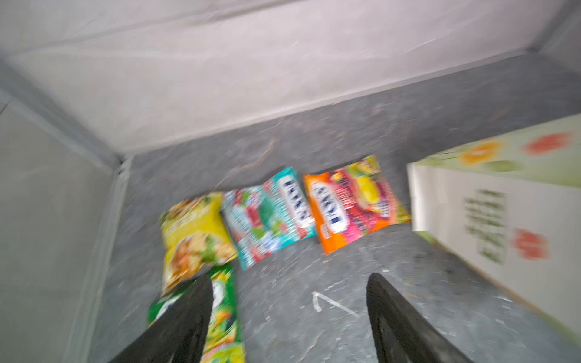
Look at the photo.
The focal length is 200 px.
<question>Camera-to-spot at (472, 286) range? A rough figure will do. Answer in a sentence.</question>
<answer>I'd estimate 297 mm.</answer>
<question>More than 300 mm between the camera and the spot at (388, 51)? Return a boolean.</question>
<answer>True</answer>
<question>800 mm: is the spot at (156, 34) farther than that from the camera? Return a boolean.</question>
<answer>False</answer>
<question>Which one is less deep in the scene, the spot at (337, 247) or the spot at (366, 38)? Answer in a sentence.</question>
<answer>The spot at (337, 247) is closer to the camera.</answer>
<question>Find the depth of the spot at (53, 256). A rough figure will do. Answer in a sentence.</question>
<answer>Its depth is about 357 mm.</answer>
<question>Quick one: depth of the spot at (254, 193)? A rough figure will do. Answer in a sentence.</question>
<answer>It's about 382 mm away.</answer>
<question>Can you estimate how far the spot at (156, 34) is from the spot at (337, 247)? A rough figure will do. Answer in a sentence.</question>
<answer>The distance is about 453 mm.</answer>
<question>I need the actual distance from the spot at (366, 38) to the spot at (53, 256), not the on-screen one. A rough figure will do. Tell me briefly.</question>
<answer>720 mm</answer>
